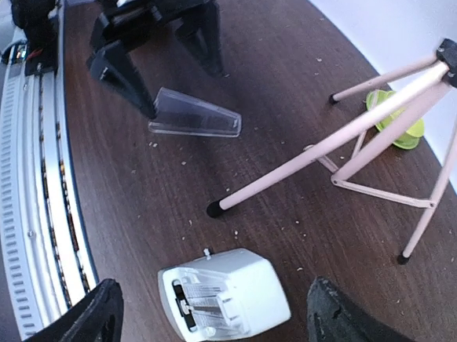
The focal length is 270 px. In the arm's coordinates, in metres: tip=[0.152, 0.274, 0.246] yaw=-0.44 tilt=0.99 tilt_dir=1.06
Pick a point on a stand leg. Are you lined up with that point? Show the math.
Stand leg: pixel (379, 81)
Going straight down, the gripper lands at: (196, 300)
Offset right in the image ~ 0.235 m
Offset up in the image ~ 0.235 m
Image right, in the arm's axes = (cos(yaw), sin(yaw)) = (cos(-0.44), sin(-0.44)) = (0.905, -0.426)
Image up, in the arm's axes = (-sin(yaw), cos(yaw)) = (0.426, 0.905)
Move = offset right * image right + offset up * image up = 0.235 * (0.905, -0.426) + 0.235 * (0.426, 0.905) = (0.313, 0.113) m
Goal = tip + move = (0.152, 0.274) + (0.313, 0.113) = (0.465, 0.387) m
Distance to move = sqrt(0.313**2 + 0.113**2) = 0.333 m
Lined up (within 0.02 m)? 0.333 >= 0.02, so no
